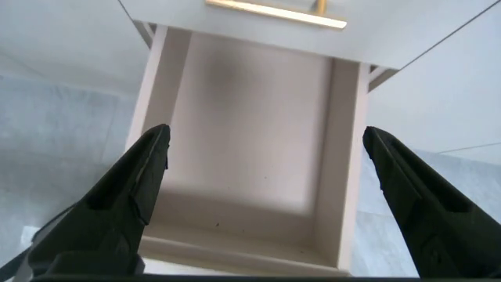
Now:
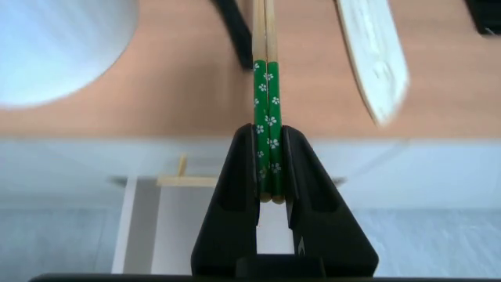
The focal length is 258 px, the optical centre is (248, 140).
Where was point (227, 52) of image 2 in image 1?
out of view
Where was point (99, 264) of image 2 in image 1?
[107, 153]
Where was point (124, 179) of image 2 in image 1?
[153, 29]
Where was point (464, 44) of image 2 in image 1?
out of view
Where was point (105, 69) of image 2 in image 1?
out of view
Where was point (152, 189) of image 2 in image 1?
[177, 59]
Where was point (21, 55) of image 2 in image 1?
out of view
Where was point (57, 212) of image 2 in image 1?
[67, 96]
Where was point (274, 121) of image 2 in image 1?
out of view
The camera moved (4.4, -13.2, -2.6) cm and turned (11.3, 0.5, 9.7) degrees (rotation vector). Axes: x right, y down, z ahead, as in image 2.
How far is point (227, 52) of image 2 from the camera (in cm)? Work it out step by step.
In image 1: out of view, so can't triangulate
Estimated depth ≈ 24.7 cm
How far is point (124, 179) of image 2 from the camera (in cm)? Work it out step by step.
In image 1: (153, 29)
Lens distortion: small
Without the rotation = (153, 29) rotated by (-11.3, -0.5, -9.7) degrees = (143, 101)
Shift in y = 101 − 179 = -78 px
Pixels from centre = 101 − 140 = -39 px
Depth = (focal length × move down − pixels from centre × move ahead) ÷ shift = (258 × (-13.2) − (-39) × (-2.6)) ÷ (-78) = (-3405.6 − 101.4) ÷ (-78) = -3507 ÷ (-78) = 45.0 cm
